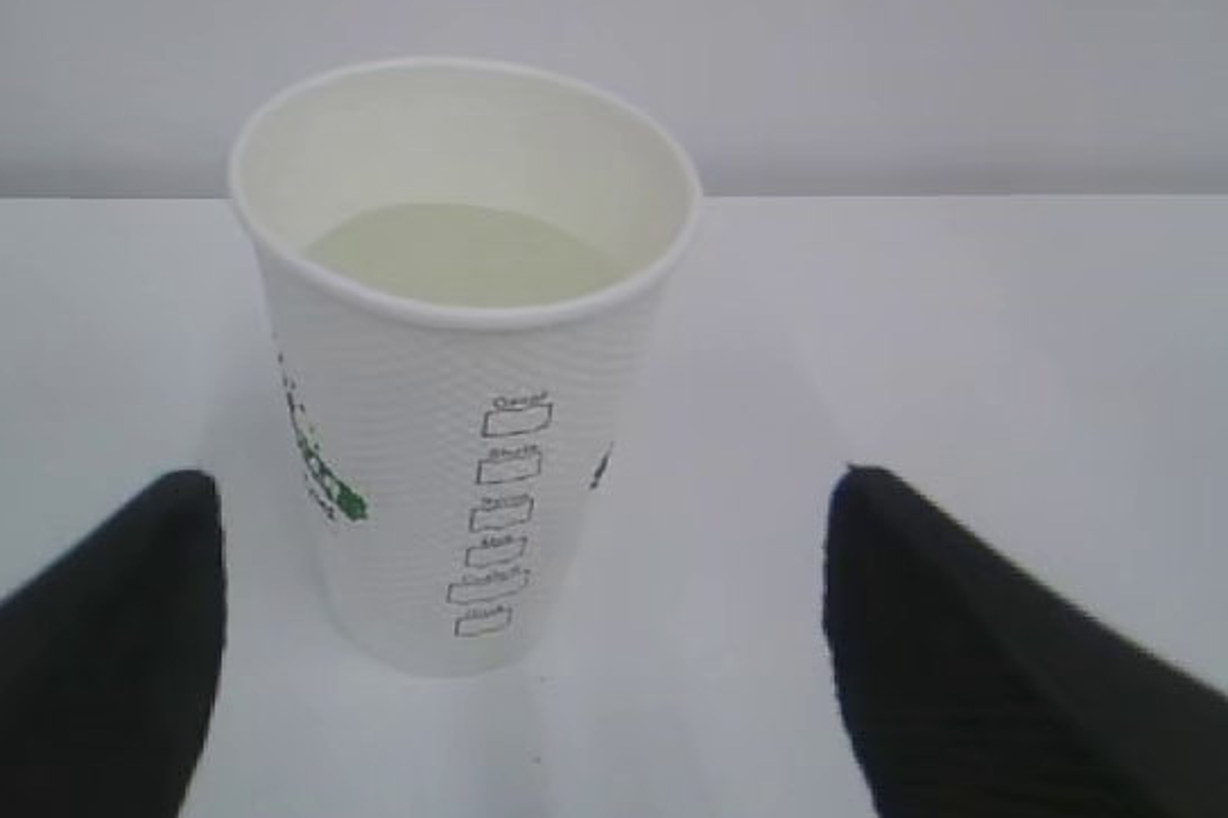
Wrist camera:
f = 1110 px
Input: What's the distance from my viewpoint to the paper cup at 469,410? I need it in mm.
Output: 177 millimeters.
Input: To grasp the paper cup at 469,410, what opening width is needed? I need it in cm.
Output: 6.9 centimeters.
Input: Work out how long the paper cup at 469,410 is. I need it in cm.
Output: 11.7 centimeters.
